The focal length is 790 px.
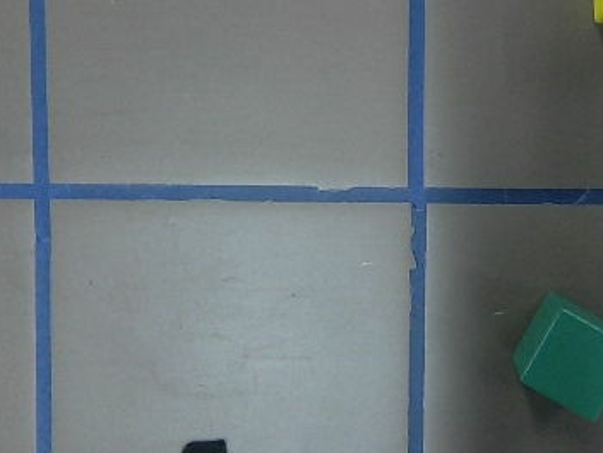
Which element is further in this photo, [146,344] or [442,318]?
[146,344]

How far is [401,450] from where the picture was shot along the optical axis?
51.5cm

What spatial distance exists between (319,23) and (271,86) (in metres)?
0.050

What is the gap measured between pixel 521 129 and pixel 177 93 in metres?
0.218

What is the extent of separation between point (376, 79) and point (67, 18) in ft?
0.652

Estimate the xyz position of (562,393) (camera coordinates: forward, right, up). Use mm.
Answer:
(443, 148, -95)

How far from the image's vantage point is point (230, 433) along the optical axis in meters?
0.533

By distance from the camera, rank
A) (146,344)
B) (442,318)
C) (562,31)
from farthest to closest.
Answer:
1. (146,344)
2. (442,318)
3. (562,31)

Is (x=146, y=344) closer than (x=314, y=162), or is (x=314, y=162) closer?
(x=314, y=162)

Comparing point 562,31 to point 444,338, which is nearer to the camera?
point 562,31

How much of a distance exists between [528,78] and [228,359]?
0.261 meters

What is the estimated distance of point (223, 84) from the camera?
50.4 cm

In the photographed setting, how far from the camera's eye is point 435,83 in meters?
0.482

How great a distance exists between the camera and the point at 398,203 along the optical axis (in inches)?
19.52

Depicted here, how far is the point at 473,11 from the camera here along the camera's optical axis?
47.3 cm

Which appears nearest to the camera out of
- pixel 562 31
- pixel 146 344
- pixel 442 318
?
pixel 562 31

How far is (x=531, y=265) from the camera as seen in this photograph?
0.486 meters

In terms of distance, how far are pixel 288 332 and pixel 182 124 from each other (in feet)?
0.485

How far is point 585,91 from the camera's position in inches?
18.40

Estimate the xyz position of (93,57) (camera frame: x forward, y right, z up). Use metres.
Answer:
(0.516, -0.131, 0.107)

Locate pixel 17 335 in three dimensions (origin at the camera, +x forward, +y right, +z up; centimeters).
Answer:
(54.7, -18.1, -6.9)

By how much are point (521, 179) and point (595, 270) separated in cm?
7.3

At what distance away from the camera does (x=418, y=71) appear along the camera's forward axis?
1.584ft
